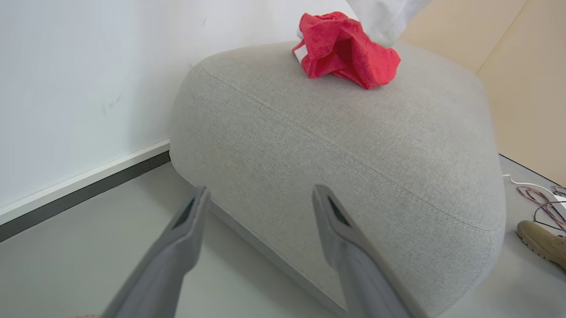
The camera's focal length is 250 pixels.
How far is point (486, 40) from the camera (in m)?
1.099
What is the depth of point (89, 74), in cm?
41.8
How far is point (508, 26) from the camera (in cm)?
103.2
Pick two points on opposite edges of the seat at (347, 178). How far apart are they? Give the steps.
Actual size ≈ 53.4 cm
Edge pixels: (181, 176), (503, 181)
Size in pixels = √((503 − 181)² + (181 − 176)²) = 322 px
